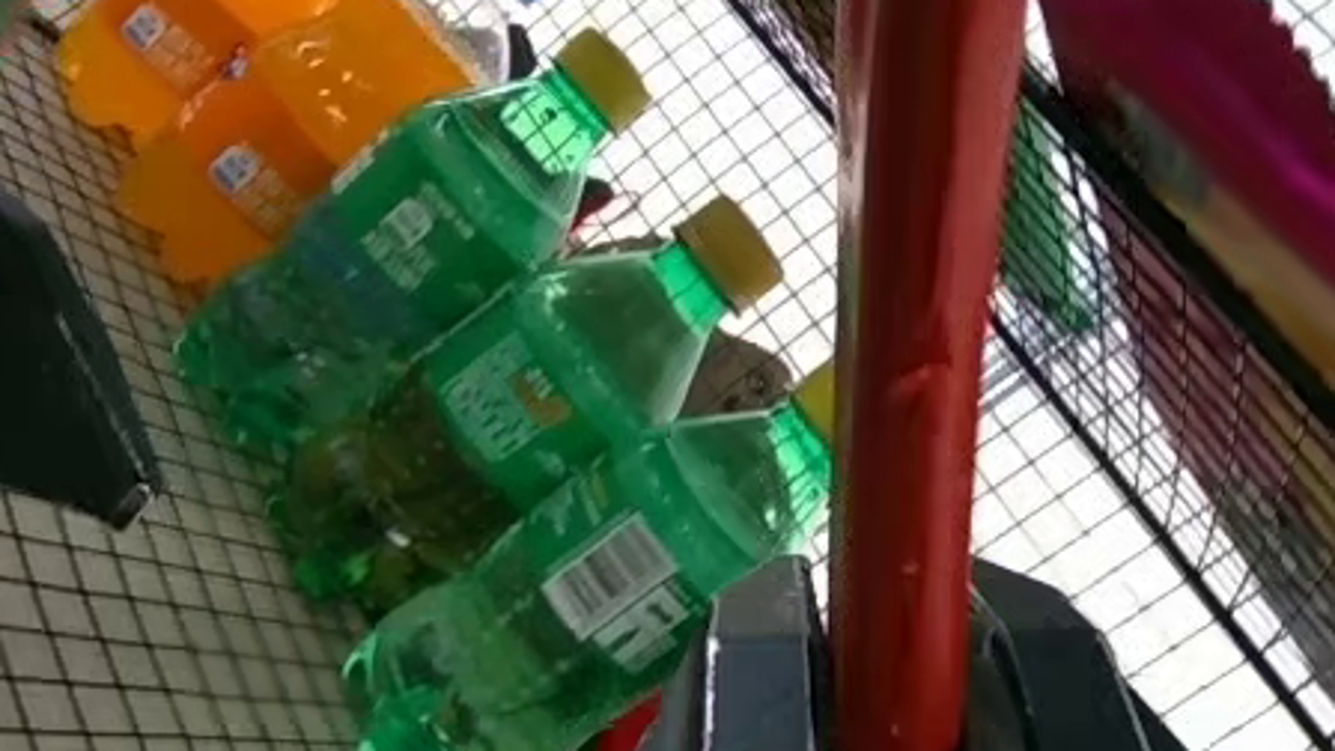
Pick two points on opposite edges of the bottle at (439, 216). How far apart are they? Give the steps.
Physical span ~ 16.0 cm
Edge pixels: (212, 403), (627, 63)
Span in the image = sqrt((627 - 212)**2 + (403 - 63)**2) = 536 px
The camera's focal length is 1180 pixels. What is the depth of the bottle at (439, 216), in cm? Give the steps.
Depth = focal length * physical span / span in the image = 1180 * 16.0 / 536 = 35.2 cm
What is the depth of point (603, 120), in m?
0.352
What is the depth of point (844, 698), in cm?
6.8
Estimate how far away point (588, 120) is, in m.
0.351
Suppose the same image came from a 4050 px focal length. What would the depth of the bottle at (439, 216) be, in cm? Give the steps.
Depth = focal length * physical span / span in the image = 4050 * 16.0 / 536 = 120.9 cm
